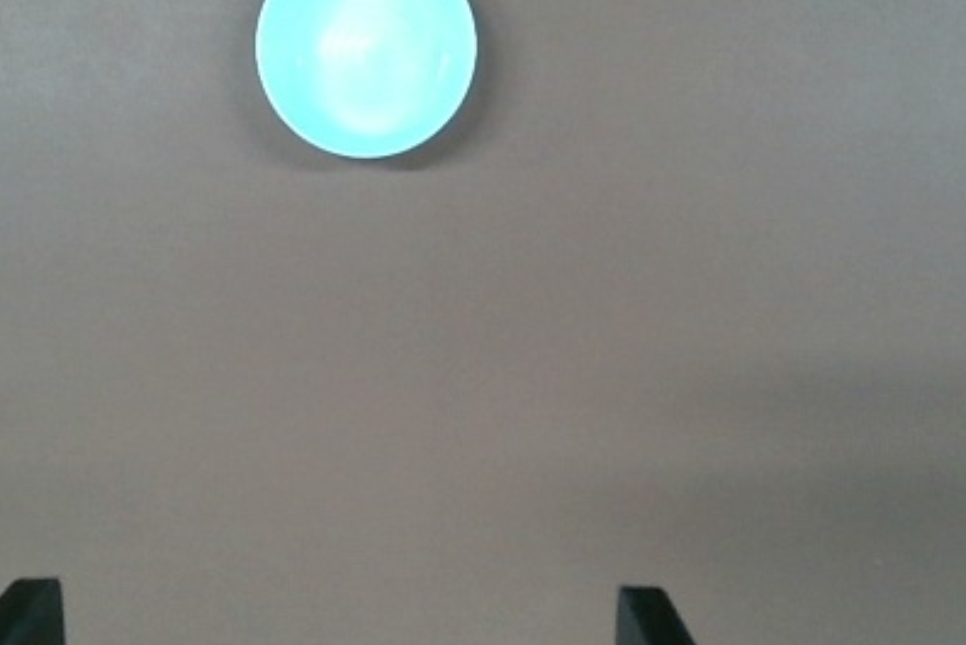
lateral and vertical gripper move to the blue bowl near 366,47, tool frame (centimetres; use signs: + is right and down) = (-1.1, -14.0)
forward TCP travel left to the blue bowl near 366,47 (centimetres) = 40.1
